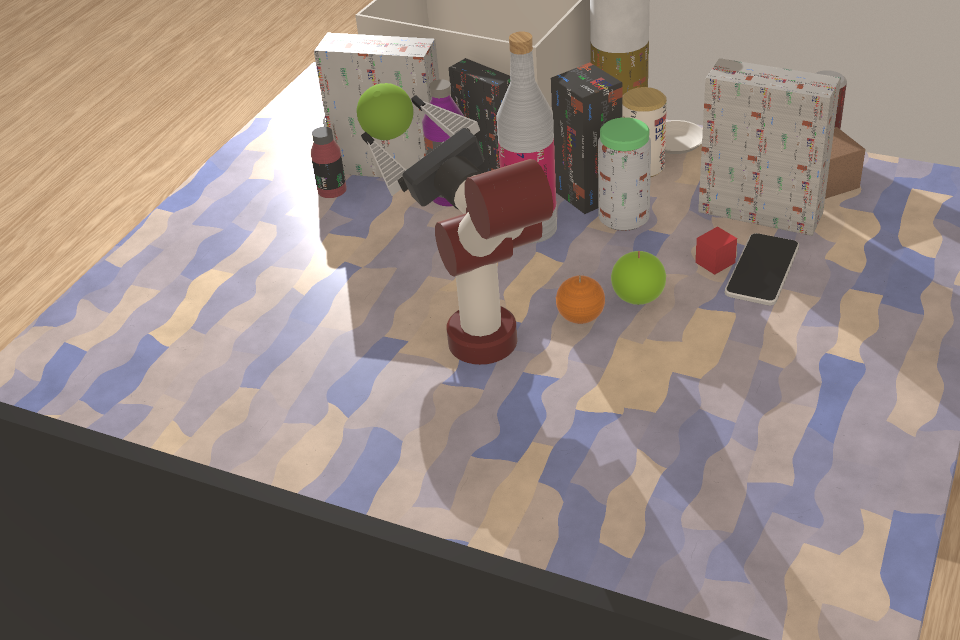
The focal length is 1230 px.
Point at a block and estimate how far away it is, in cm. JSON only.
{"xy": [716, 250], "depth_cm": 163.5}
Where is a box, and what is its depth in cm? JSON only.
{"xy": [580, 130], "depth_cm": 170.4}
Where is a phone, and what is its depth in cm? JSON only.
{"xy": [762, 269], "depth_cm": 165.0}
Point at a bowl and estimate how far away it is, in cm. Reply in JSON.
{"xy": [682, 136], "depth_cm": 192.5}
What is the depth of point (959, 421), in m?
1.423
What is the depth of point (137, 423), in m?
1.516
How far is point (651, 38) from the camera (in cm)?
230.6
